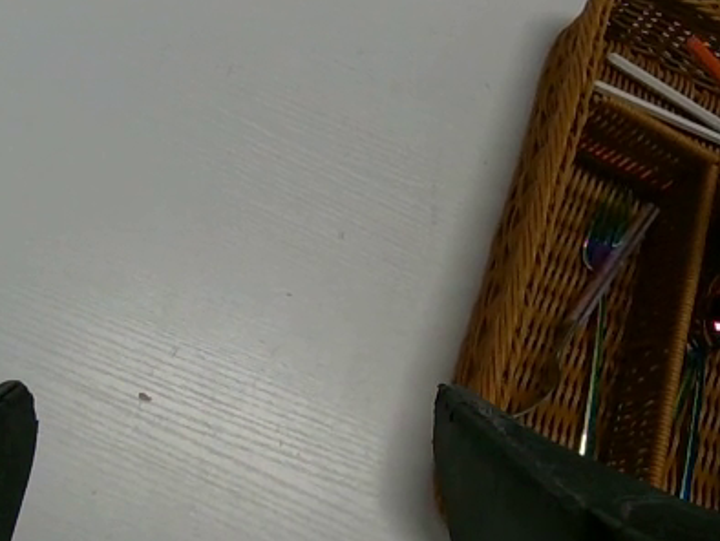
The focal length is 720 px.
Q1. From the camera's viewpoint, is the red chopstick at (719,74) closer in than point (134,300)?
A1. no

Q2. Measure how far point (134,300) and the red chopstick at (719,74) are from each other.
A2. 44.8 cm

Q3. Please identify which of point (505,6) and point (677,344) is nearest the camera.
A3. point (677,344)

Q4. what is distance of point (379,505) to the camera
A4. 38.6 cm

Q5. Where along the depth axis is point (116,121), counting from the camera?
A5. 41.1 cm

